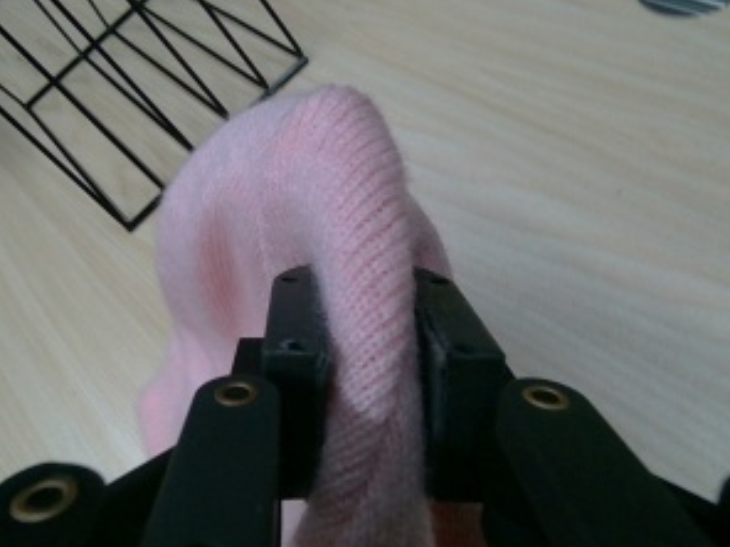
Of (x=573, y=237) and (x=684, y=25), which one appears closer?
(x=573, y=237)

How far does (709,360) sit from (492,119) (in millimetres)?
153

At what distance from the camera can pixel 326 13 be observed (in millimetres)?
367

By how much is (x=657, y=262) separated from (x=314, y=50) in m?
0.240

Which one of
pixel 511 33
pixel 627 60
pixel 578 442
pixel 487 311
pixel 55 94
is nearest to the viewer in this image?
pixel 578 442

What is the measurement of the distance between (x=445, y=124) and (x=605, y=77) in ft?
0.274

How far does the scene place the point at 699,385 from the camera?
0.223 metres

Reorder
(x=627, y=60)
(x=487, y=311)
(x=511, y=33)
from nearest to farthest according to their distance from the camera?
(x=487, y=311), (x=627, y=60), (x=511, y=33)

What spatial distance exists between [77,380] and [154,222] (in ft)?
0.339

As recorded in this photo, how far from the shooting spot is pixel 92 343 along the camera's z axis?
295 mm

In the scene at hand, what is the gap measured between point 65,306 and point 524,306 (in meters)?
0.262

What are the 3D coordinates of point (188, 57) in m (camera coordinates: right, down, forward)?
(-0.131, -0.160, 0.383)

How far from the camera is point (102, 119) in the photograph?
0.376 meters

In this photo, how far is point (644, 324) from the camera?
23.7cm

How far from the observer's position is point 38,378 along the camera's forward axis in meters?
0.294

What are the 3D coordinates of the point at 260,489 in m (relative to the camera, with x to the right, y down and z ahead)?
(-0.011, 0.022, 0.054)

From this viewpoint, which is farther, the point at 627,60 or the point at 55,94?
the point at 55,94

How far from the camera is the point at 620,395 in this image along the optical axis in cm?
22.7

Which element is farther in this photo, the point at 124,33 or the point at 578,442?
the point at 124,33

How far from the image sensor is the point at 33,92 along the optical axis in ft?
1.354

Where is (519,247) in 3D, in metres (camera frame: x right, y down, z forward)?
(0.072, -0.012, 0.263)

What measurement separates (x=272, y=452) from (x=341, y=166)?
0.152 feet

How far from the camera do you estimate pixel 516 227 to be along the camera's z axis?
268 millimetres
